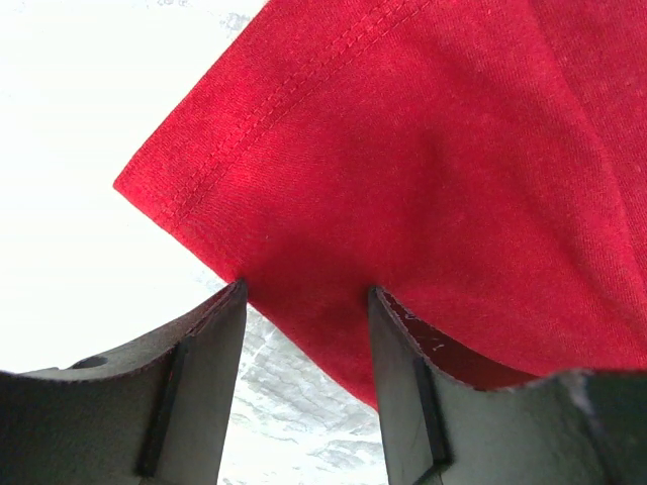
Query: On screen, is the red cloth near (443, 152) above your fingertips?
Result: yes
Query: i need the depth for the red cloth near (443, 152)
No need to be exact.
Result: 13 centimetres
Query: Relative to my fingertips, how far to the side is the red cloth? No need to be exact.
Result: right 4 centimetres
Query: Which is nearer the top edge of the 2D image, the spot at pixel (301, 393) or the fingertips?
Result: the fingertips
